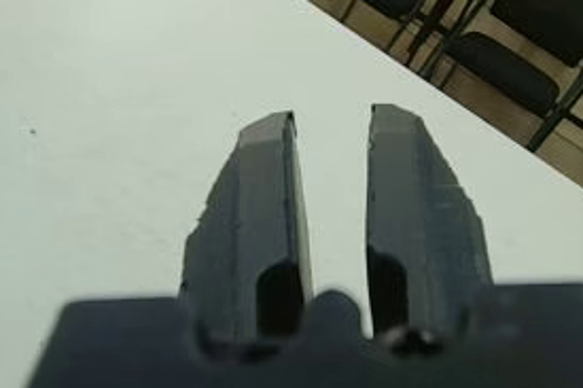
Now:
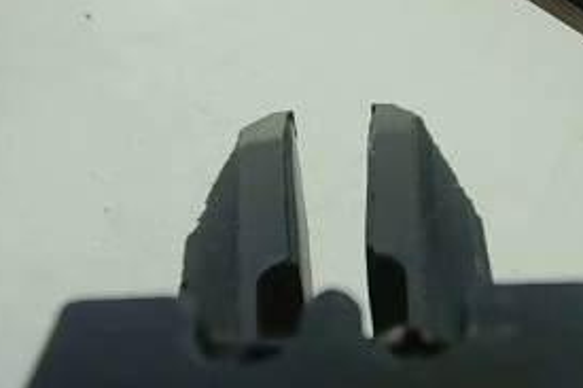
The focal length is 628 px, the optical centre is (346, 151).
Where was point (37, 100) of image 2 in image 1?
out of view
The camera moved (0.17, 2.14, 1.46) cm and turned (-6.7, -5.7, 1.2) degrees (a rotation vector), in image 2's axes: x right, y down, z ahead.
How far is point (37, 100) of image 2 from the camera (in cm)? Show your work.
Match in image 1: out of view, so can't triangulate
Depth by eye ≈ 23.8 cm
